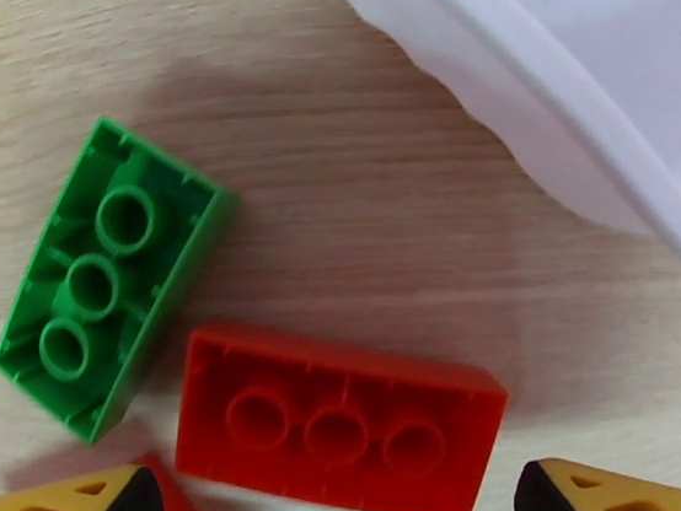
Input: With left and right reversed by mistake, which of the red brick at column 339, row 424 or the green brick at column 113, row 276 would be picked as 'the one on the left'?
Options: the green brick | the red brick
Output: the red brick
Input: Hand placement for shoving the green brick at column 113, row 276 toward the gripper: right or left side of it, from the camera's view?
Options: right | left
Output: left
